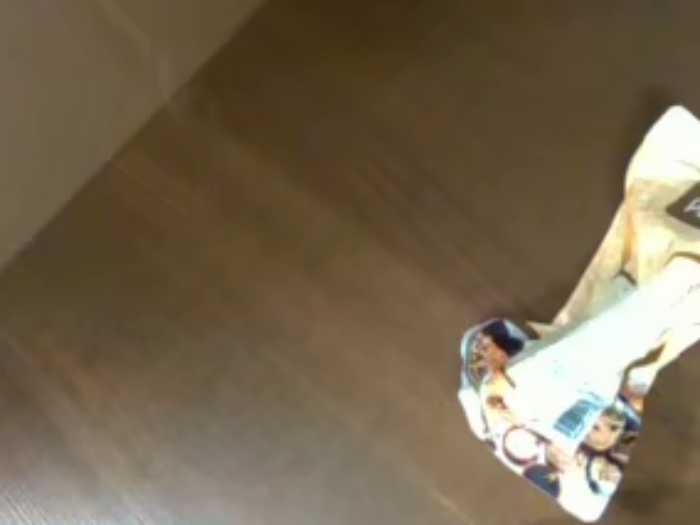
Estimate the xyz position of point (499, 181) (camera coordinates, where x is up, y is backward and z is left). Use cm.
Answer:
(5.3, -51.3, -9.7)

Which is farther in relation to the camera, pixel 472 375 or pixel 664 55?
pixel 664 55

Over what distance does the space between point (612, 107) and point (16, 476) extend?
446mm

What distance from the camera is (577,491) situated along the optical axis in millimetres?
388

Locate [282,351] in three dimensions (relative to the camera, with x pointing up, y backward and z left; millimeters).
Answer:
(-55, -514, 40)

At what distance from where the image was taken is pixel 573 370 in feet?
1.339

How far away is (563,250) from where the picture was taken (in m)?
0.478

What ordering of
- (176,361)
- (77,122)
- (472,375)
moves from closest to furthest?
(472,375), (176,361), (77,122)

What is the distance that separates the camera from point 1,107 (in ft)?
1.814

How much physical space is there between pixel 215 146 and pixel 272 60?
0.260ft

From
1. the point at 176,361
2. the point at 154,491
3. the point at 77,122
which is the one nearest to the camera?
the point at 154,491

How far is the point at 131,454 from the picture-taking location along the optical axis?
1.707ft

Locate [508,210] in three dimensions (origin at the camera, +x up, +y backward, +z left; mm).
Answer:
(33, -501, -101)

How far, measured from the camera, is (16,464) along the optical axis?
0.546m

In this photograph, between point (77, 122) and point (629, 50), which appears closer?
point (629, 50)

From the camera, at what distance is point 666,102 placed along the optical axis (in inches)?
19.53

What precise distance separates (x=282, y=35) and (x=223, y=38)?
0.047 meters

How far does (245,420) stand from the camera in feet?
1.651

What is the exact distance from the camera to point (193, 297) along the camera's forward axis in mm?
555

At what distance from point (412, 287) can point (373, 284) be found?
0.086ft

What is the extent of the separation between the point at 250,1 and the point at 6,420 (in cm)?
34.3

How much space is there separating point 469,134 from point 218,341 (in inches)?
8.33

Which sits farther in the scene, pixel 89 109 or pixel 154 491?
pixel 89 109
